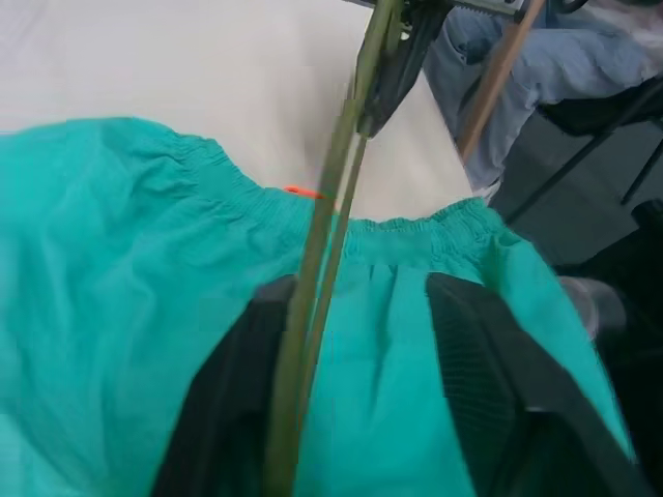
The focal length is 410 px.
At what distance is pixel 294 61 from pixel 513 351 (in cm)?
37.4

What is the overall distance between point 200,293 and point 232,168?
0.293 feet

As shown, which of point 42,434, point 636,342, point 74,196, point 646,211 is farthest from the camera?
point 646,211

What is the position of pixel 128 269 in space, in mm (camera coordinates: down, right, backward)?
(10, -111, -223)

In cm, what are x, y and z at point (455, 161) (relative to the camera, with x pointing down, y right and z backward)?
(-7.1, 9.9, -32.4)

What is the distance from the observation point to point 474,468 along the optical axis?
76 millimetres

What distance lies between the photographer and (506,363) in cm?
6.6

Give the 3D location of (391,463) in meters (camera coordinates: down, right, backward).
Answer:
(0.097, 0.027, -0.184)

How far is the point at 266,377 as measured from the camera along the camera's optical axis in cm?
6.6

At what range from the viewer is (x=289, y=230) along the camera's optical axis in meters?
0.247

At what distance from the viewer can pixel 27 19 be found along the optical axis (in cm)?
39.3

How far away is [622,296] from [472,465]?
40.3 centimetres

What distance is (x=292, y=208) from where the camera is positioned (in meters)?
0.252

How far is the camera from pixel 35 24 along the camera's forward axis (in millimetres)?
389

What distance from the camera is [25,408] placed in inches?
6.83

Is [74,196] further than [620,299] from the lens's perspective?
No

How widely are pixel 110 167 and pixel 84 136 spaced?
0.027 m

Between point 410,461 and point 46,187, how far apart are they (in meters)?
0.249

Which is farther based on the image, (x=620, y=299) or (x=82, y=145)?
(x=620, y=299)

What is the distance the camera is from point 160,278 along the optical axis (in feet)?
0.739

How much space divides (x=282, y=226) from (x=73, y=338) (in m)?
0.124

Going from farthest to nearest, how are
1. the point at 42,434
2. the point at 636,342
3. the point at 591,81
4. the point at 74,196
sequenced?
the point at 591,81 > the point at 636,342 > the point at 74,196 > the point at 42,434

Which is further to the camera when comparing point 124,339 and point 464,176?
point 464,176
